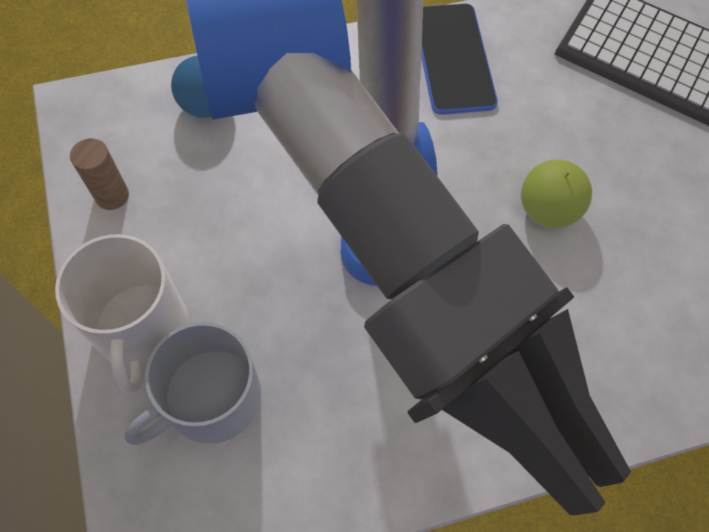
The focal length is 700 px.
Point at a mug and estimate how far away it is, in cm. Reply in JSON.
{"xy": [117, 298], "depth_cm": 70.2}
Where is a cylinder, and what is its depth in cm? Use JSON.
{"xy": [100, 173], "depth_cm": 68.5}
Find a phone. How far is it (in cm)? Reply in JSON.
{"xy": [456, 60], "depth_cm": 83.5}
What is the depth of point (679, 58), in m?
0.84
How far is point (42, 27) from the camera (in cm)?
201.2
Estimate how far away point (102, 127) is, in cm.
79.0
